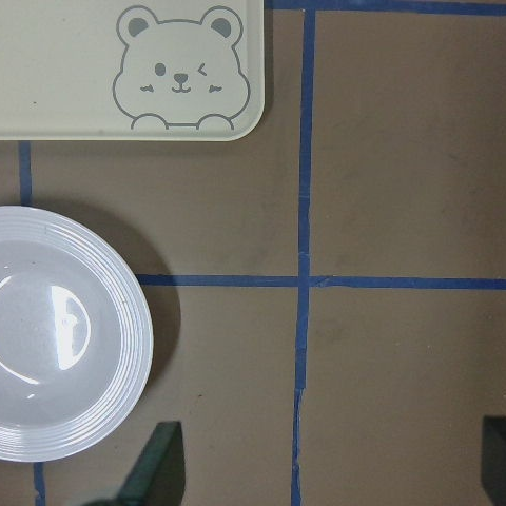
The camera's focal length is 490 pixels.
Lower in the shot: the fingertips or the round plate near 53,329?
The fingertips

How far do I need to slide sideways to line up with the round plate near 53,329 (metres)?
Left: 0.23 metres

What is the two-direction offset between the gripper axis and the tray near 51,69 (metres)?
Left: 0.22 metres, then up: 0.18 metres

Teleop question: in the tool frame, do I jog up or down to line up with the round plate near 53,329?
Down

